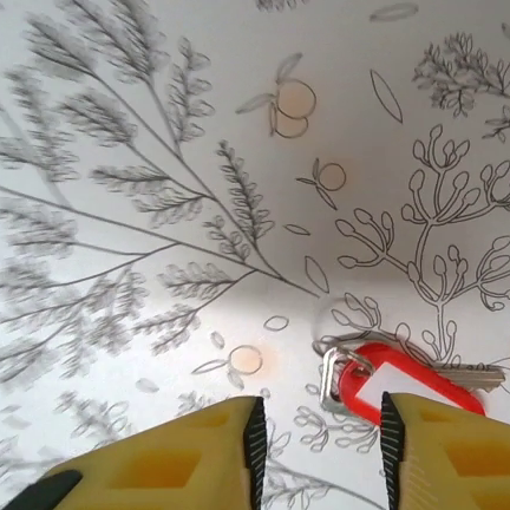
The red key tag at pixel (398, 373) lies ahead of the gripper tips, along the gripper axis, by 3.0 cm.
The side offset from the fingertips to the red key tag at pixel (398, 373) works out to 2.1 cm to the right.
